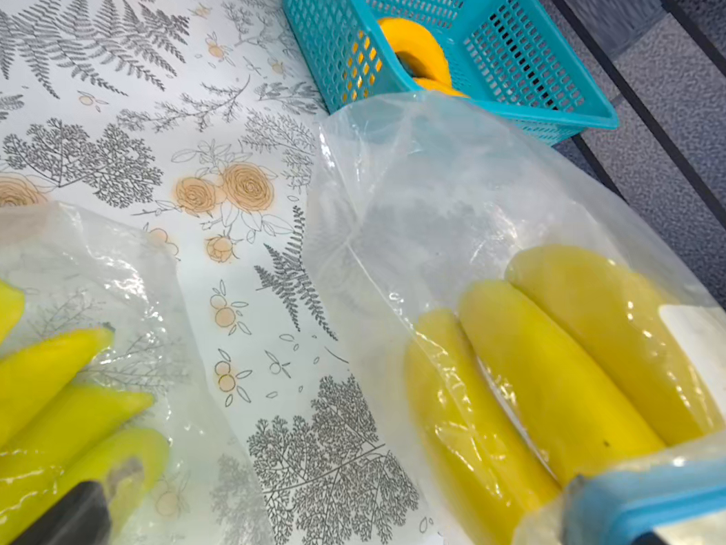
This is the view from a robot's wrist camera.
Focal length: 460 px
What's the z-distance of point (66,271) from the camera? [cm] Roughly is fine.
23 centimetres.

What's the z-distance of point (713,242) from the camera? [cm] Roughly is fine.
62 centimetres.

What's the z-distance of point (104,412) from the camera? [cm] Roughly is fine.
19 centimetres.

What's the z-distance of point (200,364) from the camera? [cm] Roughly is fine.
25 centimetres.

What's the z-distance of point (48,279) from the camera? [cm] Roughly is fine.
23 centimetres.

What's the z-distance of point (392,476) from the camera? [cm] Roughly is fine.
29 centimetres.

